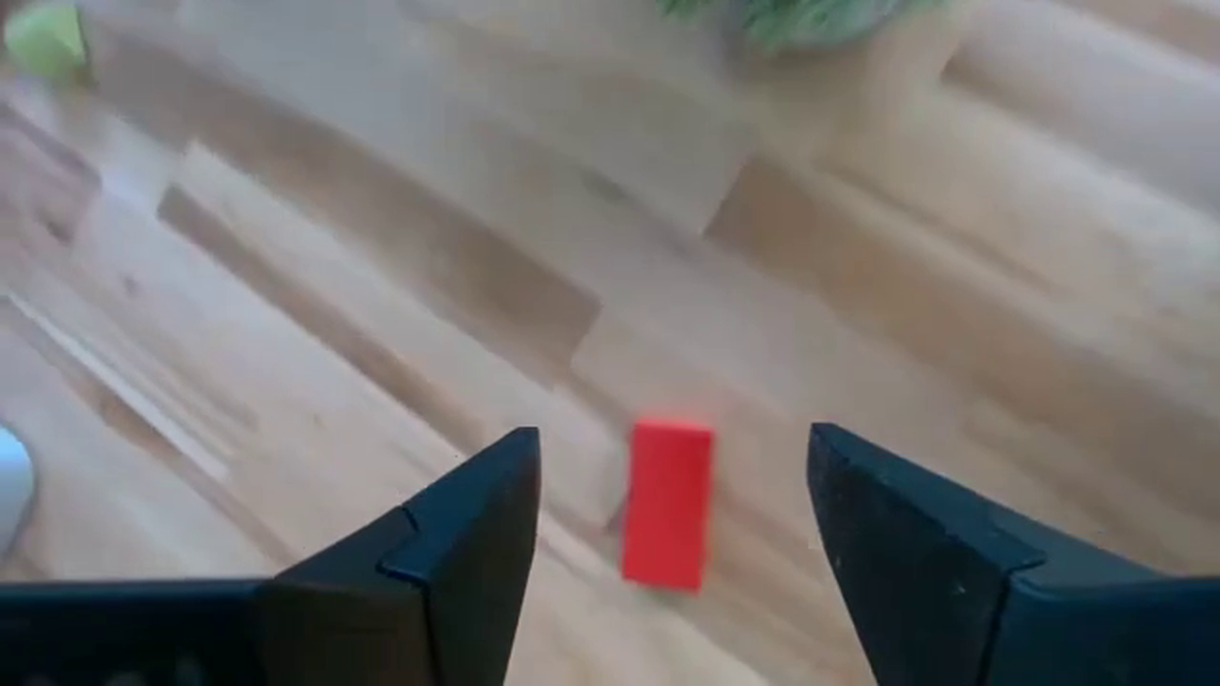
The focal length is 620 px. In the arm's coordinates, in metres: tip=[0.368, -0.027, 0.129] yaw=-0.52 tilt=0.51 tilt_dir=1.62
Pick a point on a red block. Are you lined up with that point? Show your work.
Red block: at (671, 444)
Going straight down, the gripper lands at: (750, 412)
Gap right in the picture ≈ -0.027 m
Gap up in the picture ≈ -0.012 m
Picture right, in the arm's axes = (cos(yaw), sin(yaw)) = (cos(-0.52), sin(-0.52)) = (0.868, -0.497)
Picture up, in the arm's axes = (-sin(yaw), cos(yaw)) = (0.497, 0.868)
Move = gap right · picture right + gap up · picture up = -0.027 · (0.868, -0.497) + (-0.012) · (0.497, 0.868) = (-0.029, 0.003) m
Target = tip + move = (0.368, -0.027) + (-0.029, 0.003) = (0.339, -0.024) m
Length of the move = √((-0.029)² + 0.003²) = 0.029 m
Lined up (within 0.02 m)? 0.029 ≥ 0.02, so no
